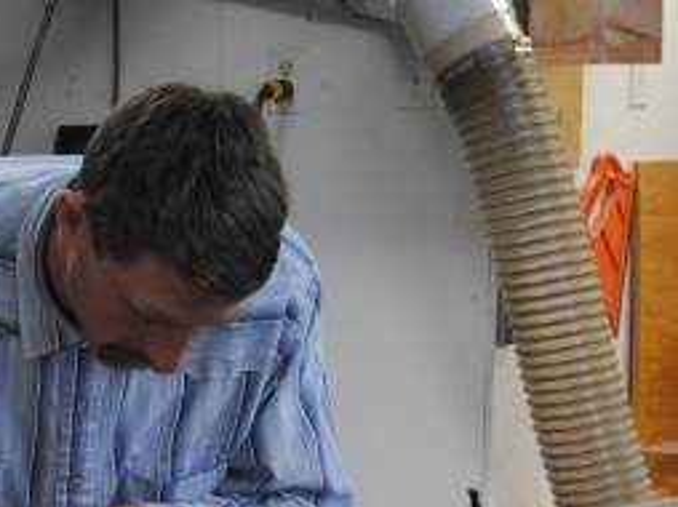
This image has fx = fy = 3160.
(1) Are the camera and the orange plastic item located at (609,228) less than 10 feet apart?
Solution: No
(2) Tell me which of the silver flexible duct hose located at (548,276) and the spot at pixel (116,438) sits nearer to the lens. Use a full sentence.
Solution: Of the silver flexible duct hose located at (548,276) and the spot at pixel (116,438), the one in front from the camera's view is the spot at pixel (116,438).
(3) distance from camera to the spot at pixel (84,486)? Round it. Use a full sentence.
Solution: From the lens, the spot at pixel (84,486) is about 10 feet away.
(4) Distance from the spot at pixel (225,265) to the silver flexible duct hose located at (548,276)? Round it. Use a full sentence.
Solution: The real-world distance between the silver flexible duct hose located at (548,276) and the spot at pixel (225,265) is approximately 4 feet.
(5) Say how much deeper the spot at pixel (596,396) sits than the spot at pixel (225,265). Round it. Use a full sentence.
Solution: Along the depth axis, the spot at pixel (596,396) lies beyond the spot at pixel (225,265) by 4 feet.
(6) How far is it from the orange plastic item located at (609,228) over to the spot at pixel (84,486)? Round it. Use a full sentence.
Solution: A string stretched from the orange plastic item located at (609,228) to the spot at pixel (84,486) would measure 6 feet.
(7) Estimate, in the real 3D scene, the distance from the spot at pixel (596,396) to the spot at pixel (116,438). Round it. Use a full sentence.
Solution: Measured point to point, the spot at pixel (596,396) and the spot at pixel (116,438) are 3 feet apart.
